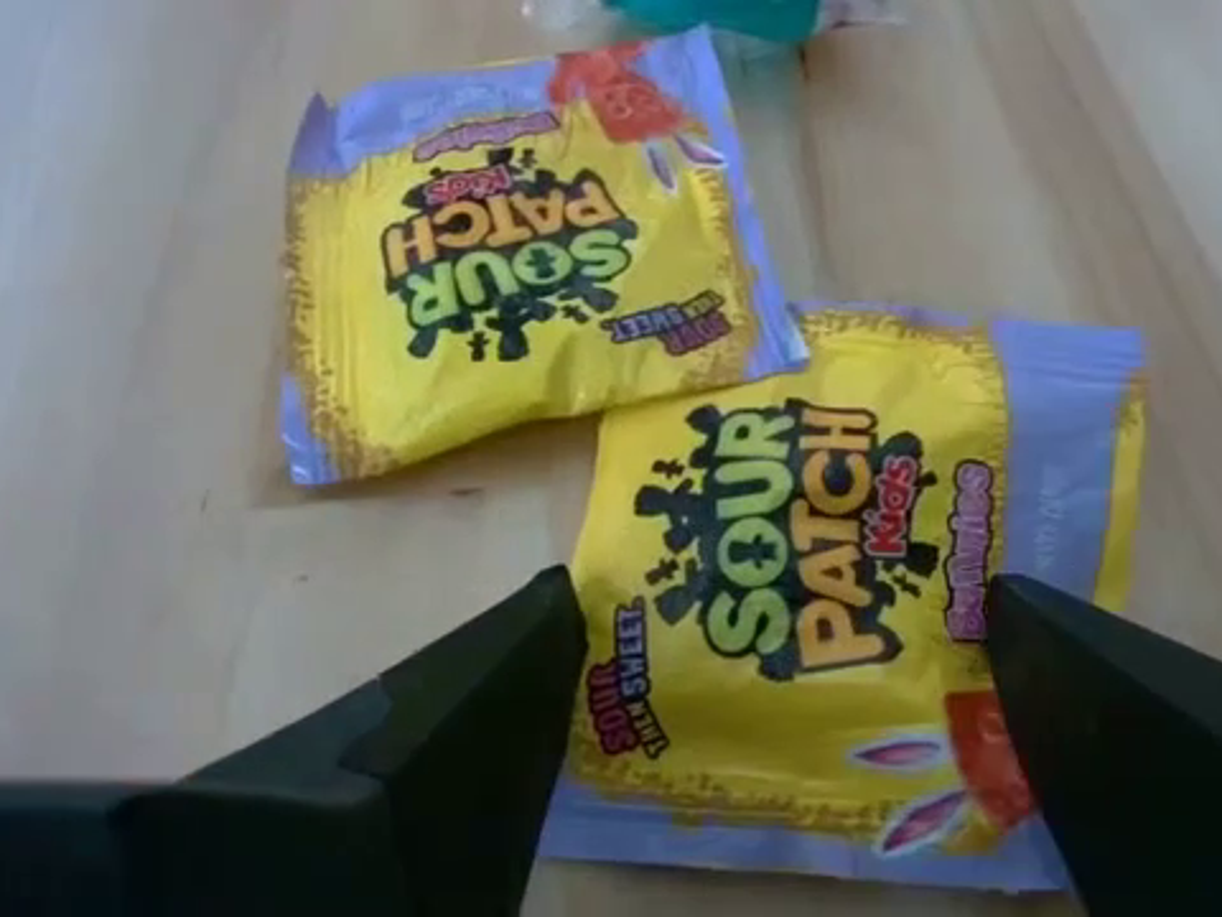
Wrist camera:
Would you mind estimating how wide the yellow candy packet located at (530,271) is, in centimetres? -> about 7.2 centimetres
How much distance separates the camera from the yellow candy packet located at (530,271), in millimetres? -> about 122 millimetres
